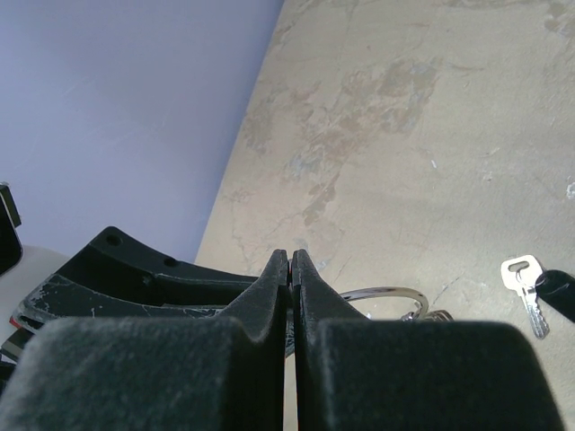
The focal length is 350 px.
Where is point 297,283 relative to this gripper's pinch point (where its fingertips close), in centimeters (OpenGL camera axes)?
(0.2, -0.3, 4.5)

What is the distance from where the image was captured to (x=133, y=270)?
0.579 ft

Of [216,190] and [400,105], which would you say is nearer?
[400,105]

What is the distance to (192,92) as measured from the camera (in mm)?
632

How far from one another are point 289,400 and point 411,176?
27.1 centimetres

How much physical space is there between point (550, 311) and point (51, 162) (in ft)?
2.097

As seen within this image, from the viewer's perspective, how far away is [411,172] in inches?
13.08

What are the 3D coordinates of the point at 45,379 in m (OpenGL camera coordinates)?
(-0.022, -0.014, -0.031)

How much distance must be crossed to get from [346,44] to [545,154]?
30.5 centimetres

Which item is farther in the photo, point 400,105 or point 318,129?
point 318,129

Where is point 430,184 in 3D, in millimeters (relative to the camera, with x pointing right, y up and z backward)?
(122, 32, -312)

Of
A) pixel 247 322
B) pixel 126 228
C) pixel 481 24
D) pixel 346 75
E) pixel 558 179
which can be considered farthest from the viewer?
pixel 126 228

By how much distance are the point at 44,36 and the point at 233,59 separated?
0.294 meters

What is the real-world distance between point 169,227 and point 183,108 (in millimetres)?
218

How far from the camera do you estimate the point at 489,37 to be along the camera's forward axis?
0.304 metres

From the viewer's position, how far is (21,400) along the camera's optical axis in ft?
0.099

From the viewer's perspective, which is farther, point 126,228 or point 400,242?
point 126,228

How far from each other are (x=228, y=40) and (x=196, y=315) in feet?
2.050

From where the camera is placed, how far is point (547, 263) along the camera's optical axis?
0.229m

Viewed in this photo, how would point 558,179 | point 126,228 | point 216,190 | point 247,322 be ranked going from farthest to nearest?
point 216,190 > point 126,228 > point 558,179 > point 247,322

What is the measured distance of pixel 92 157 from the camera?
0.566 meters

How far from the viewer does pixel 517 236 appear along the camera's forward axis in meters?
0.248

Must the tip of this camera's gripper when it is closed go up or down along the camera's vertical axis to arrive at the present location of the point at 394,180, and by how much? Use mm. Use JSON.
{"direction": "up", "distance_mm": 54}

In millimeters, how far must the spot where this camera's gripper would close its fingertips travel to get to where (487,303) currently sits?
179

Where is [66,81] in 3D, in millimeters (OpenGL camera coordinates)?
(-344, 211, -528)

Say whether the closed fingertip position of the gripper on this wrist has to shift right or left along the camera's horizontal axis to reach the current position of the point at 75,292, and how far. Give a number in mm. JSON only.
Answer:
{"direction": "left", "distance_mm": 95}

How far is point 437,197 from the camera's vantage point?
0.996ft
